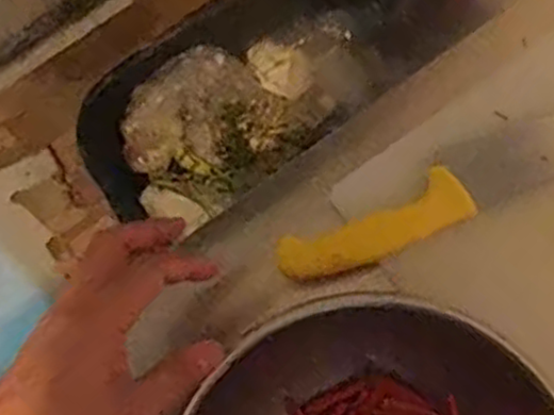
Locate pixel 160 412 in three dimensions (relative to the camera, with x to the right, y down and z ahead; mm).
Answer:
(-60, 107, 417)

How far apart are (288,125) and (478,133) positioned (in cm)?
41.3

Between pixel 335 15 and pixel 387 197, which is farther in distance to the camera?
pixel 335 15

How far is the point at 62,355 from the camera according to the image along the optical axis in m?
0.406

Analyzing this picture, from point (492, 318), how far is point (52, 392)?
0.987ft

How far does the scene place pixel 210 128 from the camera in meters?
0.925

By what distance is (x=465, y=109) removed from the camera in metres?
0.564

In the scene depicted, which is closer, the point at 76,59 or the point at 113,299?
the point at 113,299

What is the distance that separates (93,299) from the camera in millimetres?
419

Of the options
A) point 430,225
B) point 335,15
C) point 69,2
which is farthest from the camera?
point 69,2

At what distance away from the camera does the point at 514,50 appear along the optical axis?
573 millimetres

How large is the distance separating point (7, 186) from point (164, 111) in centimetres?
63.5

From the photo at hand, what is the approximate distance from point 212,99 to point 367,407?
1.584ft

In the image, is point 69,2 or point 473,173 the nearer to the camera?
point 473,173

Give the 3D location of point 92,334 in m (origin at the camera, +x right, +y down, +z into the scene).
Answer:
(-0.094, 0.065, 0.411)

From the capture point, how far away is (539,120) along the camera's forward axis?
1.818 feet

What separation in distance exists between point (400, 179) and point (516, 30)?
5.83 inches

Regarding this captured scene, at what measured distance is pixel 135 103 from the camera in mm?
904

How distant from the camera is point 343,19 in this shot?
3.083 ft

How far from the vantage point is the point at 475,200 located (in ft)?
1.807

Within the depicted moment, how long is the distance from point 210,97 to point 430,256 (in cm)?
43.7

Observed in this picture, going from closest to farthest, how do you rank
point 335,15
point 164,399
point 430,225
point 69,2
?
point 164,399 < point 430,225 < point 335,15 < point 69,2

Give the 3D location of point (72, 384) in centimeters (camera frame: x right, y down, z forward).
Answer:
(-10.1, 8.8, 40.3)
